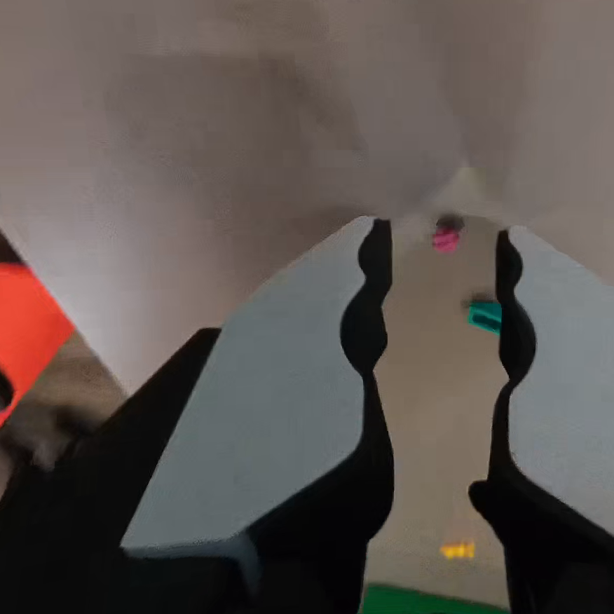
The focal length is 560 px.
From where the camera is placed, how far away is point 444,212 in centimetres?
14.7

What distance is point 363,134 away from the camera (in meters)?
0.138

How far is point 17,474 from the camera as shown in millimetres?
2174

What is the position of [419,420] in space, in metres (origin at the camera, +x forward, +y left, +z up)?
(0.236, -0.051, -0.047)

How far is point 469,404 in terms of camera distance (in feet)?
0.704

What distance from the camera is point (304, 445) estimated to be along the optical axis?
0.077 m

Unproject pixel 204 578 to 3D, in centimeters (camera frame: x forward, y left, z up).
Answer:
(6.5, 0.9, -2.8)

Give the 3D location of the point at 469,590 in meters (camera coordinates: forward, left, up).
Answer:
(0.388, -0.118, -0.197)

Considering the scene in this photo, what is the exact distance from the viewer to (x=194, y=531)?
0.070m

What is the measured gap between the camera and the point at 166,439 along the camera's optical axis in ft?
0.268

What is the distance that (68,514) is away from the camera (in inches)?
2.94

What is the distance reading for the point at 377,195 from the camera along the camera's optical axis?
0.495 ft
